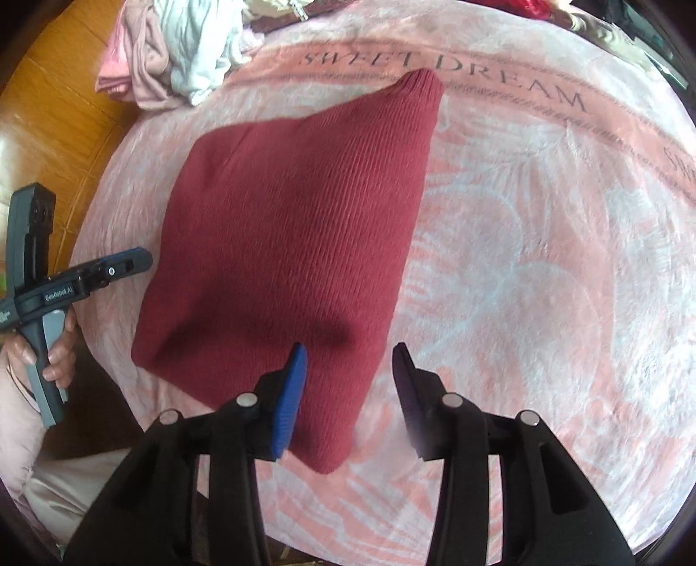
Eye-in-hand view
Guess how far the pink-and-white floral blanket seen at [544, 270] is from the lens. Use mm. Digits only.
164
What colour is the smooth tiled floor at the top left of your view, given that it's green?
It's not green; it's orange-brown.
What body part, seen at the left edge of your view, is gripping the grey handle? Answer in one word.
Hand
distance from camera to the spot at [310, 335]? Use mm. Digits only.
153
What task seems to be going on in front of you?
Folding a garment
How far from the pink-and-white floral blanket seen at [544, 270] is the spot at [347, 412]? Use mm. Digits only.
175
